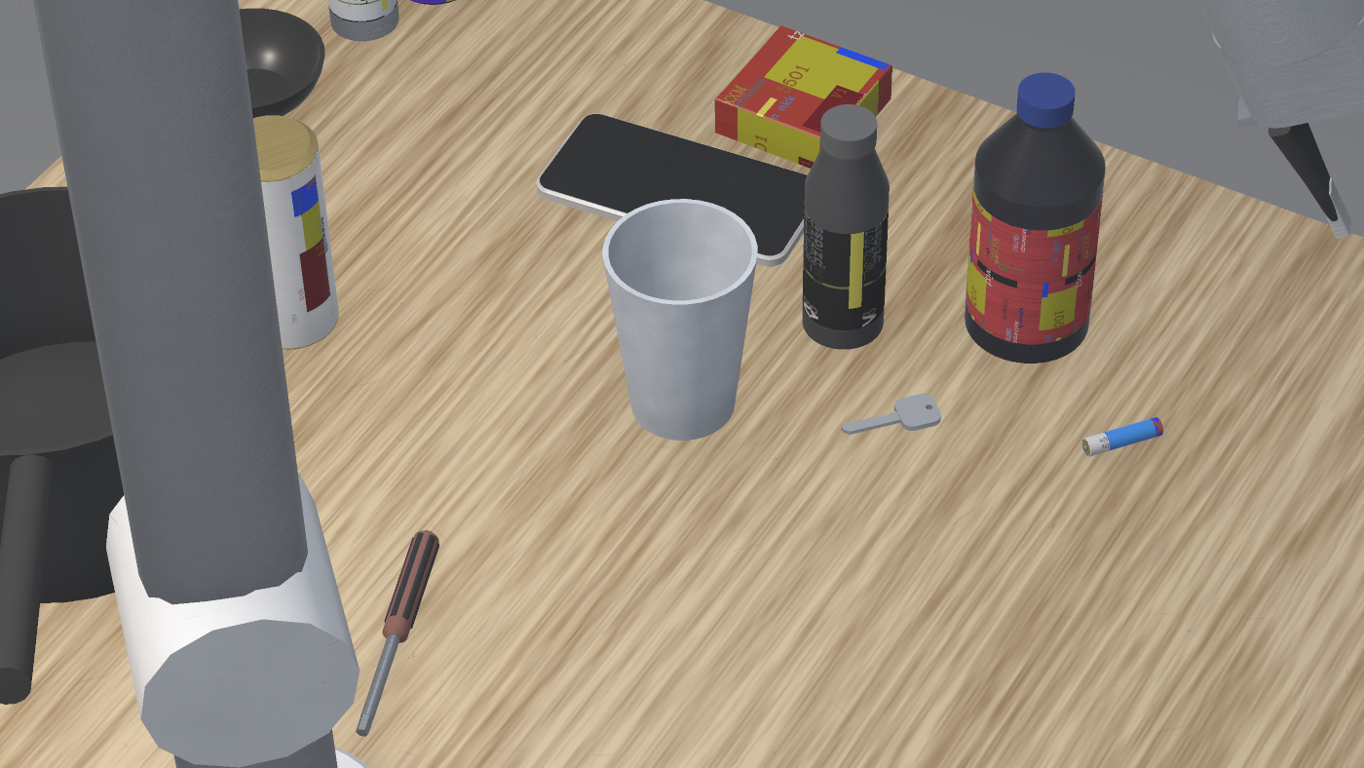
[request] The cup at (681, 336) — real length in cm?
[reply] 13 cm
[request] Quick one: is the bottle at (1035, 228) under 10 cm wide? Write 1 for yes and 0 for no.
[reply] 1
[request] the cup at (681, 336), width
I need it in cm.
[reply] 7 cm
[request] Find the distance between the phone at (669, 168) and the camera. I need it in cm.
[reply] 191 cm
